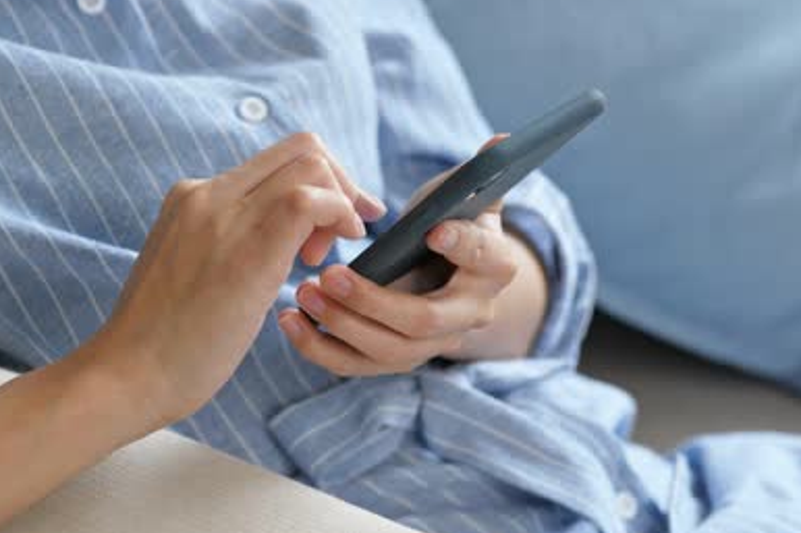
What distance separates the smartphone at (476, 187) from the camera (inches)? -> It's 36.6 in away.
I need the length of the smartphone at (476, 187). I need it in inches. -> Somewhere around 5.5 in.
